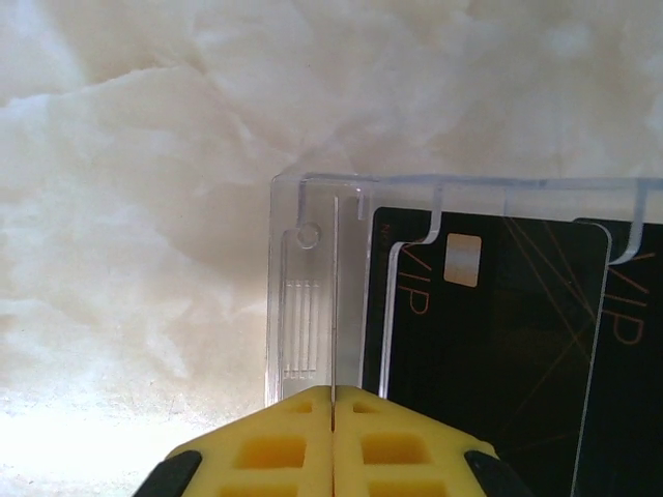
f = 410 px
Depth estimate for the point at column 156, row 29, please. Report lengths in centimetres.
The distance between the lens and the point at column 156, row 29 is 11.4 cm.
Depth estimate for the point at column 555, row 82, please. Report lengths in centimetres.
The distance between the lens and the point at column 555, row 82 is 13.9 cm.
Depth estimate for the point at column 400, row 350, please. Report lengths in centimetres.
The distance between the lens and the point at column 400, row 350 is 10.4 cm.
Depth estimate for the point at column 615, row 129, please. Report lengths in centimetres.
The distance between the lens and the point at column 615, row 129 is 14.6 cm.
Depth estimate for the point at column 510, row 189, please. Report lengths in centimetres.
The distance between the lens and the point at column 510, row 189 is 14.0 cm.
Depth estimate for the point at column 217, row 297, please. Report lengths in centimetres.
The distance between the lens and the point at column 217, row 297 is 12.9 cm.
